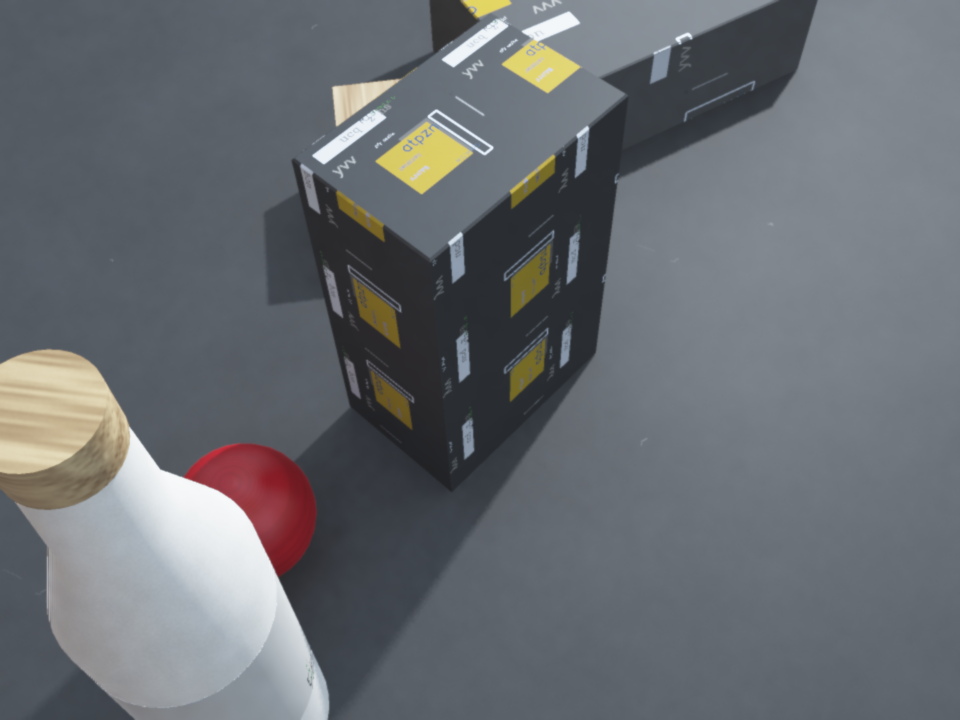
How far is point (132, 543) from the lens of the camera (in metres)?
0.256

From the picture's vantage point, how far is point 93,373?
231mm

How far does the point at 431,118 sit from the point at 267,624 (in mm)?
173

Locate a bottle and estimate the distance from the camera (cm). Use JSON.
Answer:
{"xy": [147, 561], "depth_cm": 26.5}

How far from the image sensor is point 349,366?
456mm

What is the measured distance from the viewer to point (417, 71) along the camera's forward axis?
379mm

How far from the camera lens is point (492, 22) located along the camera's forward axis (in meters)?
0.392

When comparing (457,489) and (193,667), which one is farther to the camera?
(457,489)

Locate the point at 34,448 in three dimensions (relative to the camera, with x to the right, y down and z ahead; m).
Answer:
(-0.091, 0.018, 0.221)

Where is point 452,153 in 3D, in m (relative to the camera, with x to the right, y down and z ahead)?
(-0.009, -0.068, 0.358)

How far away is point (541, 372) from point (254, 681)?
7.60 inches

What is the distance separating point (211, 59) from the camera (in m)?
0.621

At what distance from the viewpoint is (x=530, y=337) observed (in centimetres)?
43.3

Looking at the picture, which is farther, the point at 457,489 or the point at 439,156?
the point at 457,489

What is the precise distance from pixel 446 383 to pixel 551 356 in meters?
0.080

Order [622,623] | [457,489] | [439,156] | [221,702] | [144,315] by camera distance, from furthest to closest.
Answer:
[144,315] > [457,489] > [622,623] > [439,156] > [221,702]

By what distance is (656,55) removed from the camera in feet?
1.741

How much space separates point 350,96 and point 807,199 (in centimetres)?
23.7
